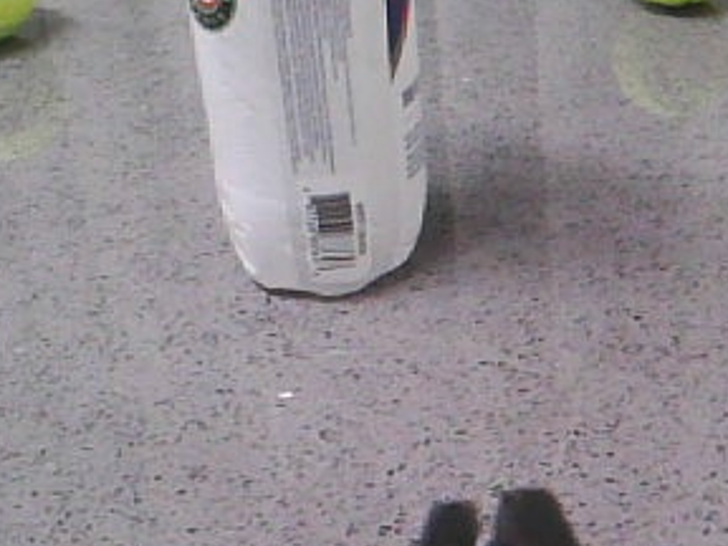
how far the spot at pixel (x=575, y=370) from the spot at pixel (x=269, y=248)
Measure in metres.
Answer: They're about 0.114 metres apart.
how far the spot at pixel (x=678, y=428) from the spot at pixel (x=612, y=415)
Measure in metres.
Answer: They're about 0.020 metres apart.
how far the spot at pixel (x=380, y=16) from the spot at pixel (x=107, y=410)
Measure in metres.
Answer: They're about 0.151 metres apart.
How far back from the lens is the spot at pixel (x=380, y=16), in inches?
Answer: Looks like 15.3 inches.
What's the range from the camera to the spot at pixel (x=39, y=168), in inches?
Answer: That's 21.5 inches.
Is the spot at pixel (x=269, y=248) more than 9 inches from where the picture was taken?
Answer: Yes
